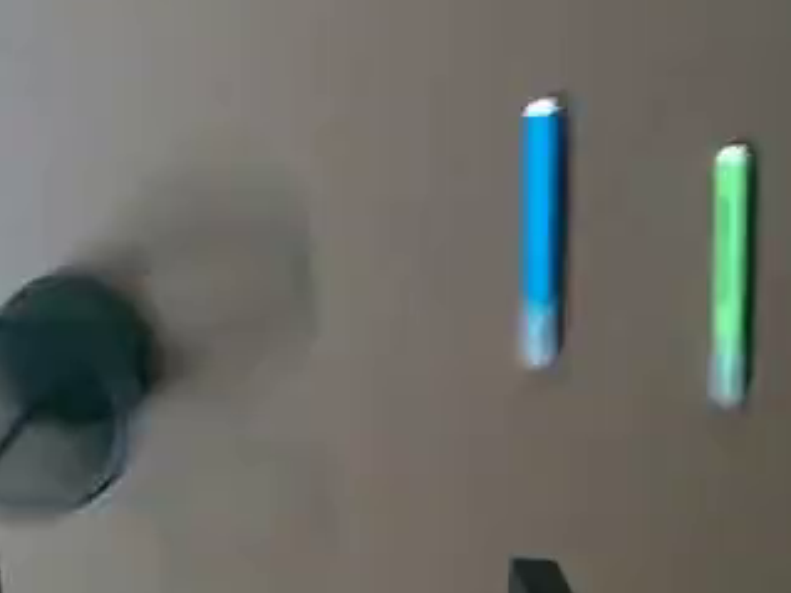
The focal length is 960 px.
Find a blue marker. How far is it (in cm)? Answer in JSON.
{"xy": [544, 112], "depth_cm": 49.2}
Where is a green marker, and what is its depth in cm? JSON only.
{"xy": [737, 162], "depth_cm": 49.7}
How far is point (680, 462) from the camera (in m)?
0.528
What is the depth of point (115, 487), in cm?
51.5
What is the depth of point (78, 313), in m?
0.445
